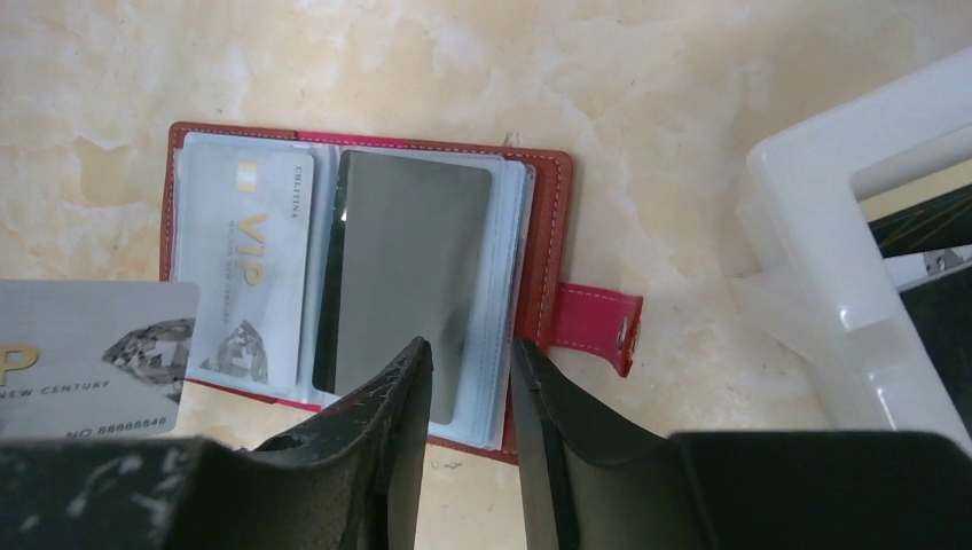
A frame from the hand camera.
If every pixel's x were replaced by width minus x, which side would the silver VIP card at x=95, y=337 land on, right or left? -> right
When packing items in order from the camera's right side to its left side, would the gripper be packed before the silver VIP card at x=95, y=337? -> yes
